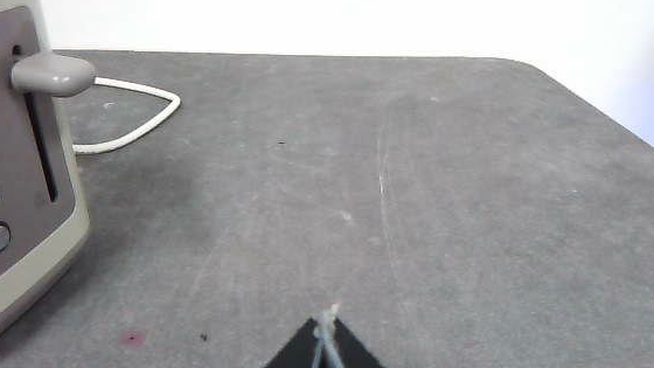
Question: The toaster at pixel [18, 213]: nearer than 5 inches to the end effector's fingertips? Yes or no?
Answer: No

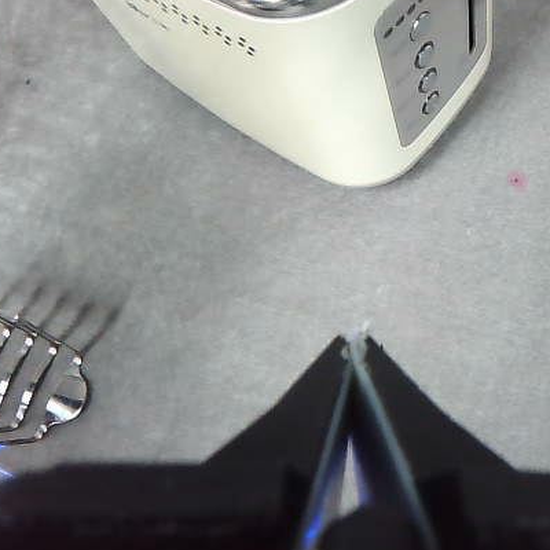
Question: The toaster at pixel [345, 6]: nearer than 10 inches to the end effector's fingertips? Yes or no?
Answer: Yes

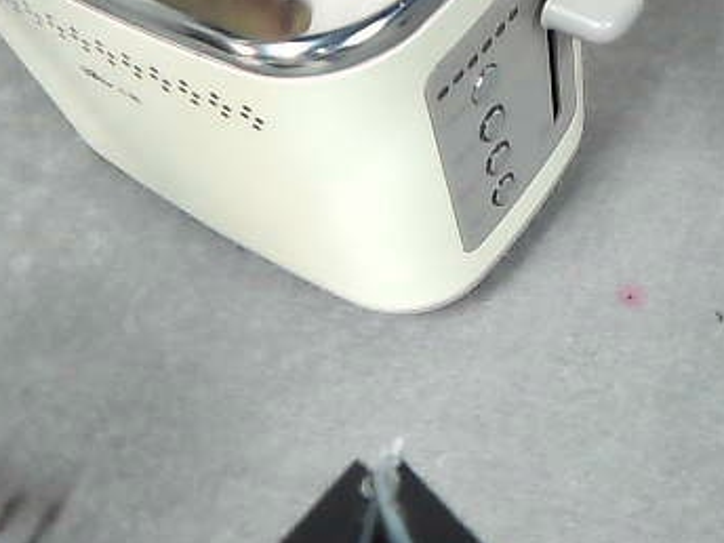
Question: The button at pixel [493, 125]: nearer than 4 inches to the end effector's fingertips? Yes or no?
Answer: No

